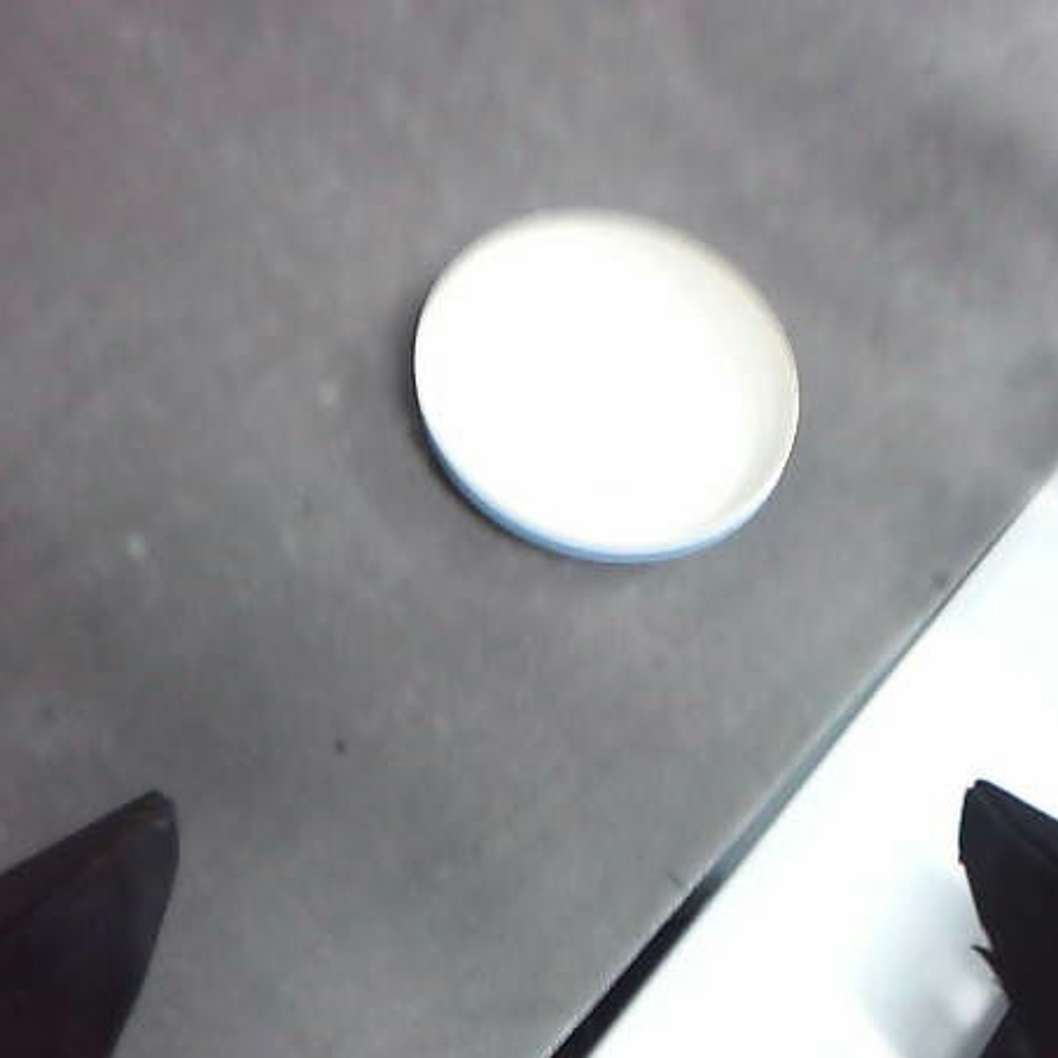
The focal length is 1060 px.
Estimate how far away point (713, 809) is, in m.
0.483
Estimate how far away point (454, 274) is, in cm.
56.7
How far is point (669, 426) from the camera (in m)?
0.572
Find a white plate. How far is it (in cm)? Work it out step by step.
Pixel: (610, 395)
Endpoints: (416, 385), (795, 385)
Apparent size = 795 - 416 = 379 px
Physical size: about 20.4 cm
Distance from the camera = focal length * physical size / apparent size = 1060 * 20.4 / 379 = 57.1 cm
